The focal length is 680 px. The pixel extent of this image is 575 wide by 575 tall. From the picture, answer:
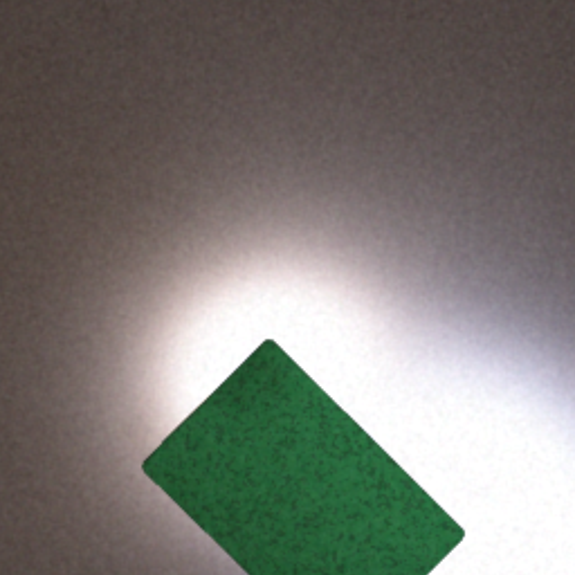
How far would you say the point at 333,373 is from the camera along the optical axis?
27.8 cm

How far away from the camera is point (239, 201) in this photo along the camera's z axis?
0.285 metres

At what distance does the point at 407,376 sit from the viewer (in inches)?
10.99

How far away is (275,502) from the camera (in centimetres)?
23.4

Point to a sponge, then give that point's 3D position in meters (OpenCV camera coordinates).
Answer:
[304,499], at (0.006, 0.076, 0.235)

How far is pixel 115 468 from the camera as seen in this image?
0.892 feet

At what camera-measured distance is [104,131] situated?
28.7cm

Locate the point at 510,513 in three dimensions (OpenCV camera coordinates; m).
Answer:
(0.093, 0.094, 0.274)

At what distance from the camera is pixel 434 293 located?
283 millimetres

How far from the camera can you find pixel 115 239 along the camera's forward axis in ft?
0.925
